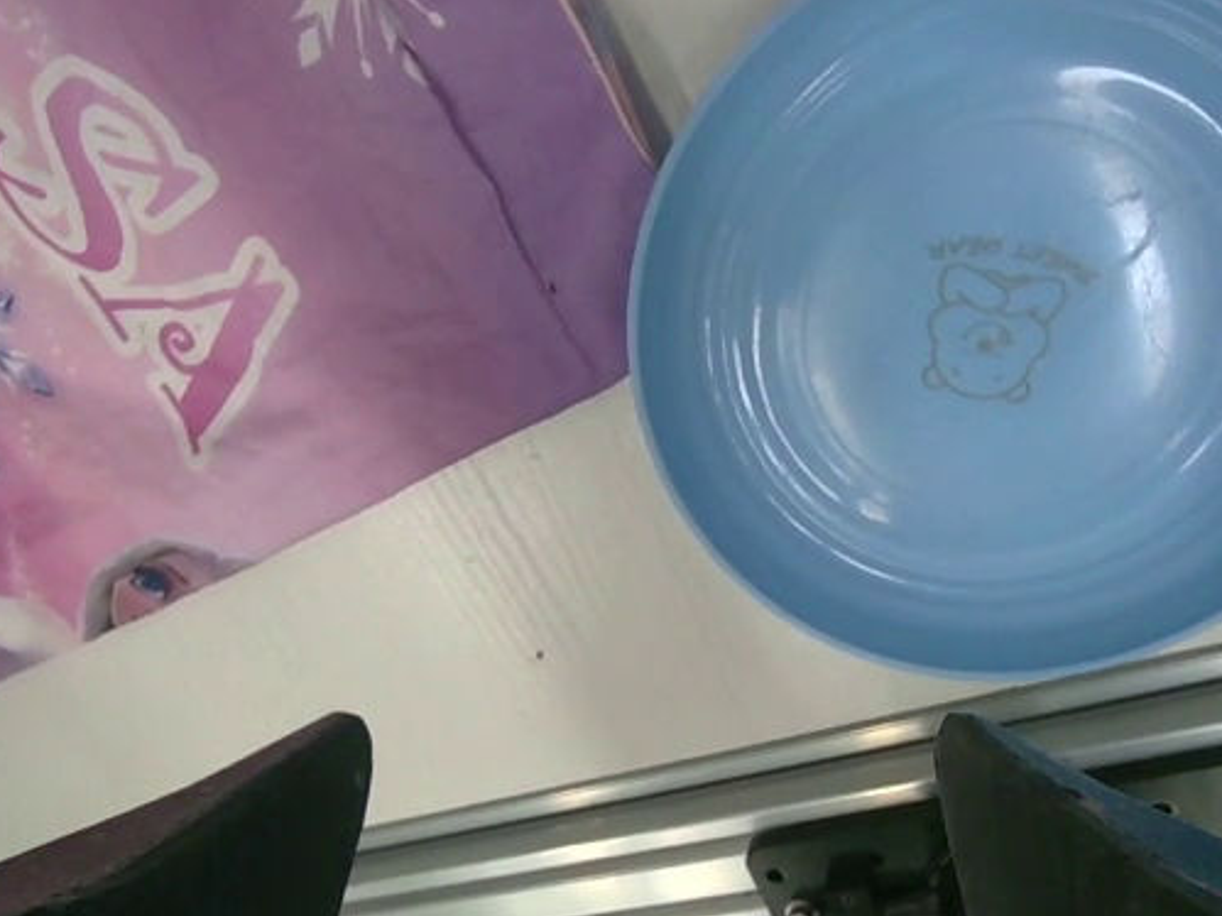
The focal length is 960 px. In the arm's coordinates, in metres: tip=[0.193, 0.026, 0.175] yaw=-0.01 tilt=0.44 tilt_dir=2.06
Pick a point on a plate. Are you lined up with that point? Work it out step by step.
Plate: pixel (1042, 302)
Where the gripper would land: (772, 416)
Error right in the picture ≈ 0.071 m
Error up in the picture ≈ 0.037 m
Picture right, in the arm's axes = (cos(yaw), sin(yaw)) = (cos(-0.01), sin(-0.01)) = (1.000, -0.010)
Picture up, in the arm's axes = (-sin(yaw), cos(yaw)) = (0.010, 1.000)
Move = error right × picture right + error up × picture up = 0.071 × (1.000, -0.010) + 0.037 × (0.010, 1.000) = (0.071, 0.036) m
New position = tip + move = (0.193, 0.026) + (0.071, 0.036) = (0.264, 0.062) m
Length of the move = √(0.071² + 0.036²) = 0.080 m
Lined up (within 0.02 m)? 0.080 ≥ 0.02, so no
